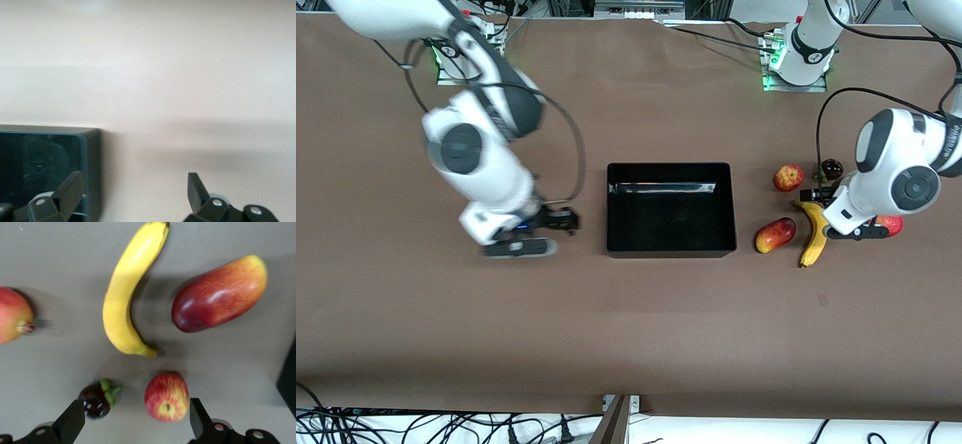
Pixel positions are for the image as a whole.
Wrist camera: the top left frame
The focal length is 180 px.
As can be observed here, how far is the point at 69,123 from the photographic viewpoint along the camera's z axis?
0.414 m

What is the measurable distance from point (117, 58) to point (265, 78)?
0.998 ft

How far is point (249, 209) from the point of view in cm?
9.7

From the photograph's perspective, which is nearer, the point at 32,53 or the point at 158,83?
the point at 158,83

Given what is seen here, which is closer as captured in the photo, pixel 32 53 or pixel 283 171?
pixel 283 171

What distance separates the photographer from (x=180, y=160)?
39.0cm

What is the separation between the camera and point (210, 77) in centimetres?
36.6

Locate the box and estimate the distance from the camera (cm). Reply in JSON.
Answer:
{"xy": [90, 152], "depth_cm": 32.9}

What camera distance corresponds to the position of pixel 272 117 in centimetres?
35.7

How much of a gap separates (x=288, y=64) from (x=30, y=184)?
0.620 metres

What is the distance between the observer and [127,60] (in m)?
0.384

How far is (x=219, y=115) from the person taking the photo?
37.0 cm

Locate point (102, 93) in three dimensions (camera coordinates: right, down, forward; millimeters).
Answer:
(-103, -40, 398)

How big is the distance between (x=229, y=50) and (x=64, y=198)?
0.369 metres

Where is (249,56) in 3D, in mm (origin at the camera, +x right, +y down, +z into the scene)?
(198, -109, 352)

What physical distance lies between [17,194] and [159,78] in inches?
17.33

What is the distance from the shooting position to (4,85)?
0.427 m
